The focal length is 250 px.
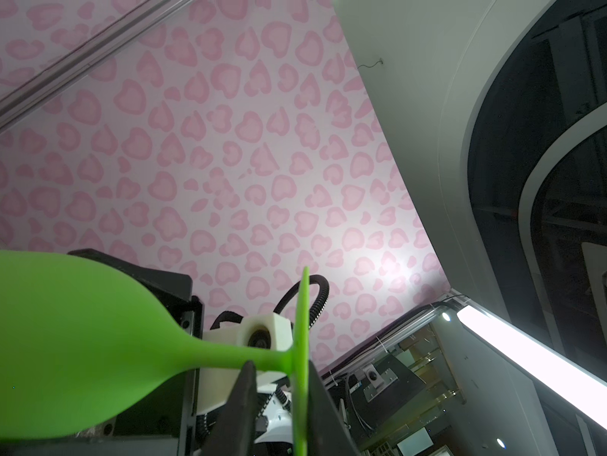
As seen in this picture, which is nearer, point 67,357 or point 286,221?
point 67,357

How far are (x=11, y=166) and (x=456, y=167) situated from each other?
8.630ft

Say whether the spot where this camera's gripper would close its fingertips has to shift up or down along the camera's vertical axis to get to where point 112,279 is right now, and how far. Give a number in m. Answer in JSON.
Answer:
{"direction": "up", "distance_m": 0.030}

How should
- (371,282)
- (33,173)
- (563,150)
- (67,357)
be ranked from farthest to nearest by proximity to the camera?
(563,150) > (371,282) > (33,173) > (67,357)

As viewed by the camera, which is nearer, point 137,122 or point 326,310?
point 137,122

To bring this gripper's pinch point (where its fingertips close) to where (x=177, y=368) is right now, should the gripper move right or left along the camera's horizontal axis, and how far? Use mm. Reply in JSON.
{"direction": "left", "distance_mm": 42}

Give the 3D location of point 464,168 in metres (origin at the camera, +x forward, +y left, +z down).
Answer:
(2.253, -1.302, -0.453)

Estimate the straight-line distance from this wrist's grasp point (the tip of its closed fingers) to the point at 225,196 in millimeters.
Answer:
622

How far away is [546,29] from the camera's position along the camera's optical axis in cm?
168.0

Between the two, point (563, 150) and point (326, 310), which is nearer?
point (326, 310)

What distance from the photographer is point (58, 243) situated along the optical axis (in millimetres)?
584

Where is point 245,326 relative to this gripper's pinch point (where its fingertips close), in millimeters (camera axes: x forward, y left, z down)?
(75, 29, 11)

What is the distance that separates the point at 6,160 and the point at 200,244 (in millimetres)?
477

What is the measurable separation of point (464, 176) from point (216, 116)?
7.478ft

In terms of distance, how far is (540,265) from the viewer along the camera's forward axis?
84.23 inches

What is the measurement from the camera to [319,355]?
834 millimetres

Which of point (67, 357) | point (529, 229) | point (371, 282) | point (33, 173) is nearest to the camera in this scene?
point (67, 357)

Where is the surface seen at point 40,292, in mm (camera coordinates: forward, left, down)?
(87, 102, 23)

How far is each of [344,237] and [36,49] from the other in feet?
2.603

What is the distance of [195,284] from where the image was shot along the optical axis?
699 millimetres

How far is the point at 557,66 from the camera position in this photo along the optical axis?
1.743 metres

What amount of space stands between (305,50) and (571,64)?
6.385ft

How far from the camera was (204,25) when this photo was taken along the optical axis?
0.566 metres

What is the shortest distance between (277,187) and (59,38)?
530 millimetres

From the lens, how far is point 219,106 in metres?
0.614

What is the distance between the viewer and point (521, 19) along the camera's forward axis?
4.470 feet

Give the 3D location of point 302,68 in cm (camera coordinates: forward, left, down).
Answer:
(64.4, 0.6, -37.4)
